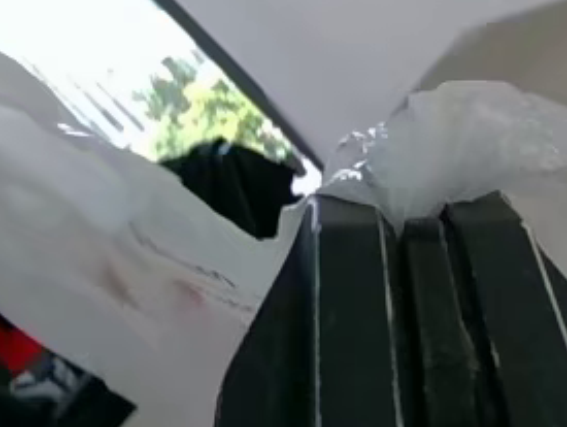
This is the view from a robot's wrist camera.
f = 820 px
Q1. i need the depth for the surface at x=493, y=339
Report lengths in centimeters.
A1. About 6.6 cm from the camera.

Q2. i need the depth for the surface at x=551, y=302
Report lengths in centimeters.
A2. About 7.0 cm from the camera.

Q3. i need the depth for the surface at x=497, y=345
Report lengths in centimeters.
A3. About 6.5 cm from the camera.

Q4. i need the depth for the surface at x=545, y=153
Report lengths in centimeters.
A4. About 10.4 cm from the camera.

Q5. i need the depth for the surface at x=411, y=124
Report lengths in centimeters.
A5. About 9.8 cm from the camera.

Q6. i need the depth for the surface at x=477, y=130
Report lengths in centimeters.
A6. About 9.6 cm from the camera.

